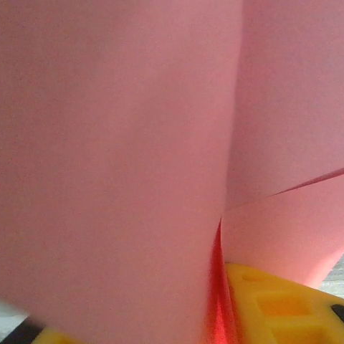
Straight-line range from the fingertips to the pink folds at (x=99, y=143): 0.053 m.
